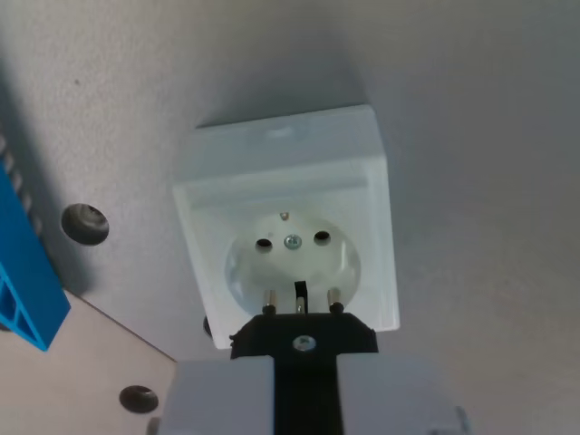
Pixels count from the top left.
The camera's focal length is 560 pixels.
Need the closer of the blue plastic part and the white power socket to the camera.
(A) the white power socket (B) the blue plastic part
A
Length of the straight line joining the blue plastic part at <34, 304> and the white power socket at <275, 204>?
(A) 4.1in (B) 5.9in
A
